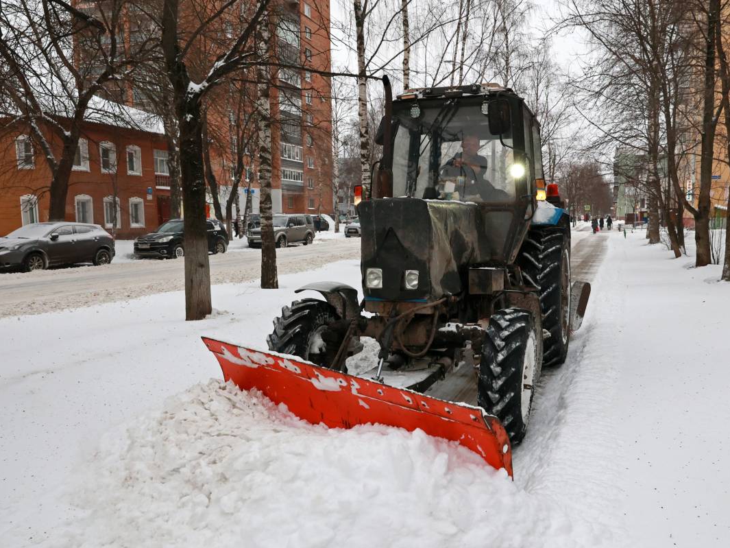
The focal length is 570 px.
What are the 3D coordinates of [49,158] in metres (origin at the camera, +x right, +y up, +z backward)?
(-10.39, 3.82, -18.74)

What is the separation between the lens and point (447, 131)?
16.7 feet

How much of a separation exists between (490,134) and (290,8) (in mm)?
6510

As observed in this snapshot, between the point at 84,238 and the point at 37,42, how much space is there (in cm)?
1385

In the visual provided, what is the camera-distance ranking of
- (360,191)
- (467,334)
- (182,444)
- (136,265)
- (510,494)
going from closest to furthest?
(510,494) < (182,444) < (467,334) < (360,191) < (136,265)

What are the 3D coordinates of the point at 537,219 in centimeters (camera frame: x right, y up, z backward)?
(165, 52, -542)

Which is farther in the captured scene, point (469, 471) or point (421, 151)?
point (421, 151)

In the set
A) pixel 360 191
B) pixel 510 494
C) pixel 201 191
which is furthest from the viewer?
pixel 201 191

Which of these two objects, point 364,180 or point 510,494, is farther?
point 364,180

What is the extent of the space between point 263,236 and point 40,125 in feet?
52.0

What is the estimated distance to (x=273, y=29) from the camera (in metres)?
9.65

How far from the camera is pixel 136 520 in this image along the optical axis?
2.86m

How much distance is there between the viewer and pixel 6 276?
593 inches

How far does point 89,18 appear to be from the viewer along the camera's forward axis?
19.3 feet

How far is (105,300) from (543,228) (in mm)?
8432

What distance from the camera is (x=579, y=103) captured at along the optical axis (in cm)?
1514

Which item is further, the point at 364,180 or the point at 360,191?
the point at 364,180

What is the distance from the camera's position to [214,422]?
3.56 m

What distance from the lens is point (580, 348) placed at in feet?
20.8

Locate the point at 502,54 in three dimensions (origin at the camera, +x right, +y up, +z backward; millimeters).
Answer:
(5584, 8929, -23099)

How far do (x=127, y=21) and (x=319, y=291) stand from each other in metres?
15.5

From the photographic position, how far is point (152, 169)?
3259 cm

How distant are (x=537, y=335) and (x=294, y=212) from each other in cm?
5556
